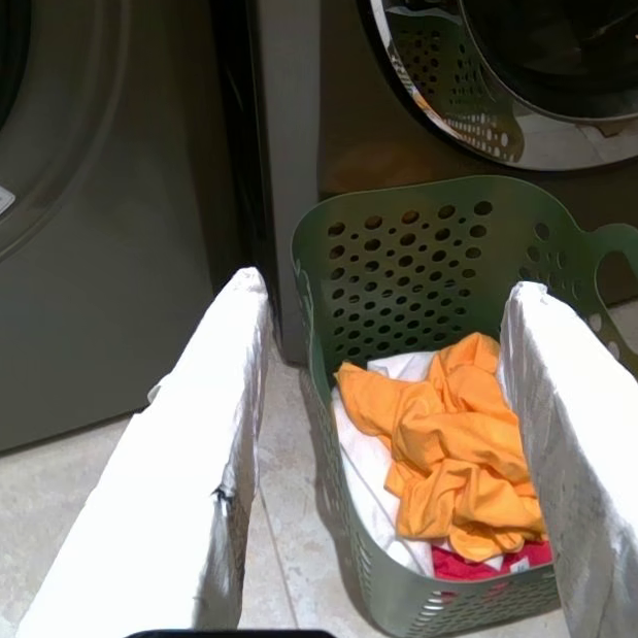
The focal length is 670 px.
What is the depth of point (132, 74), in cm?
51.3
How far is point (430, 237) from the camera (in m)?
0.712
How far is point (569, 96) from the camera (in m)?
0.628
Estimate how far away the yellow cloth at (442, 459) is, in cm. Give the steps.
Real size ≈ 18.5 cm
Endpoints: (422, 381), (468, 560)
Apparent size = √((468 − 422)² + (560 − 381)²) = 185 px
Distance from the camera = focal length × real size ÷ apparent size = 670 × 18.5 ÷ 185 = 67.0 cm
